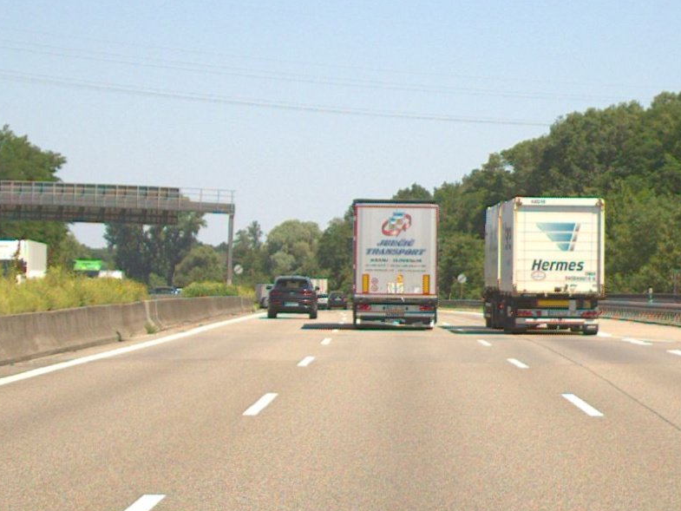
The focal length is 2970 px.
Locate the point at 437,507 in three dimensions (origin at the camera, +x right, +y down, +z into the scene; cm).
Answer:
(64, 165, 1955)

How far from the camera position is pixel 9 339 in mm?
50044

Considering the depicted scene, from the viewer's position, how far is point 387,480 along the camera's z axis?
2207 centimetres

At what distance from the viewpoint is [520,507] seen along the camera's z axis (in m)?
19.6

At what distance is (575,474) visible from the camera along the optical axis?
22704 millimetres

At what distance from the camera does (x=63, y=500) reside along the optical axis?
20145mm

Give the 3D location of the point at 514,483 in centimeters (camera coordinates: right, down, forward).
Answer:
(126, 165, 2155)

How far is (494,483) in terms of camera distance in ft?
70.9

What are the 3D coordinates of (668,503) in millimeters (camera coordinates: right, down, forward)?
(2208, 1662, 19956)

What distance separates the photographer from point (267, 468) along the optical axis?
2335cm

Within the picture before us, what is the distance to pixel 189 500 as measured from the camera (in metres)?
20.2

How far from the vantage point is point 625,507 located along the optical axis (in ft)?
64.2
